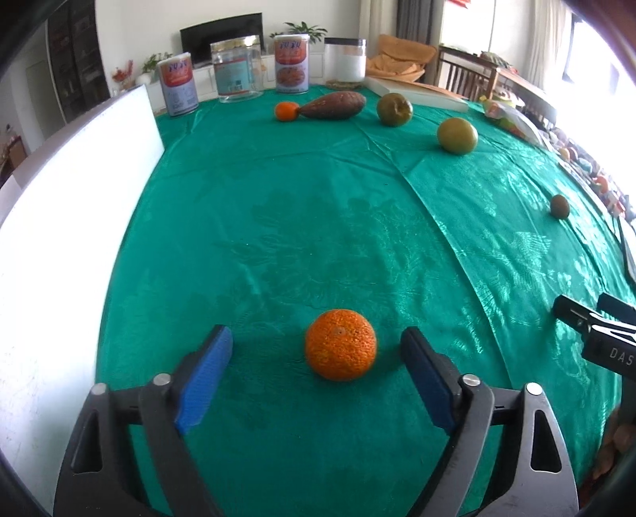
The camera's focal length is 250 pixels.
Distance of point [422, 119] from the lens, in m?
~0.320 m
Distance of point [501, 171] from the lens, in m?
~0.239 m
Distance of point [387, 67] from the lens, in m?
~1.489 m
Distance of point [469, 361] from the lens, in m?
~0.110 m
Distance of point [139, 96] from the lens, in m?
~0.166 m
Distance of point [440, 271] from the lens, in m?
~0.146 m
